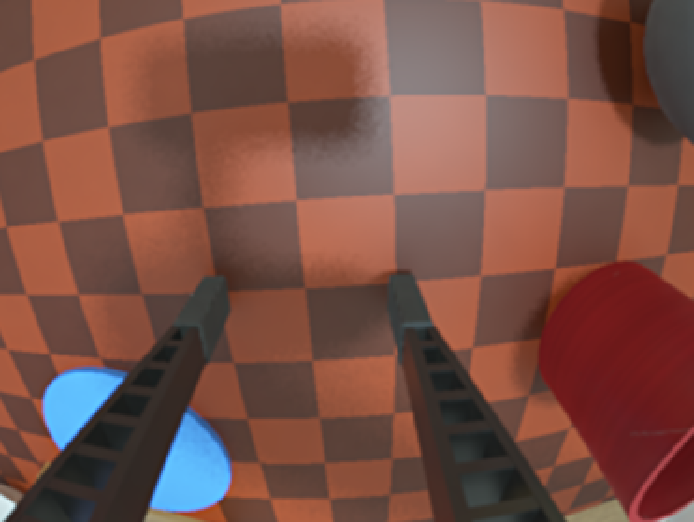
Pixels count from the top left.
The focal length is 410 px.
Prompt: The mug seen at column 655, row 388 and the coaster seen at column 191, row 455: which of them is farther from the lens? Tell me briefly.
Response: Probably the coaster.

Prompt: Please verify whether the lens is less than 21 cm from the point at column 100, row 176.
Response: yes

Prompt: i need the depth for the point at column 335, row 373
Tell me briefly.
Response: Somewhere near 14.8 cm.

